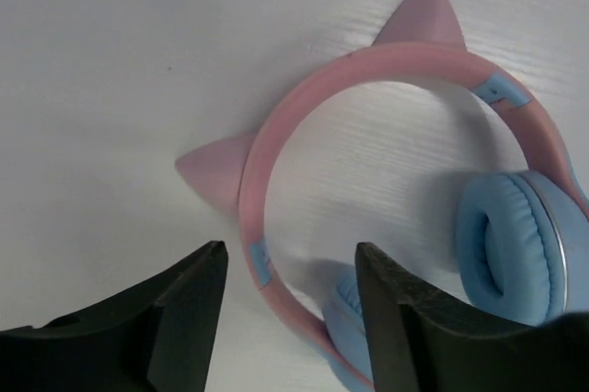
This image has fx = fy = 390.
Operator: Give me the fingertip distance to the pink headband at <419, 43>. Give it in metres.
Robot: The gap is 0.122 metres.
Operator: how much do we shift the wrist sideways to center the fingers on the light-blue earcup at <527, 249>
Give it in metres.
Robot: 0.105 metres right.
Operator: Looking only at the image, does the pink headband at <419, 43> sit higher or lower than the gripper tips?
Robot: The pink headband at <419, 43> is higher in the image.
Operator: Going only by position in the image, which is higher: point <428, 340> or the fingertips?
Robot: In the image, the fingertips appear higher than point <428, 340>.
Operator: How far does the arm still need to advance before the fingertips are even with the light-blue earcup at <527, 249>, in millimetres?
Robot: Around 11 millimetres forward.
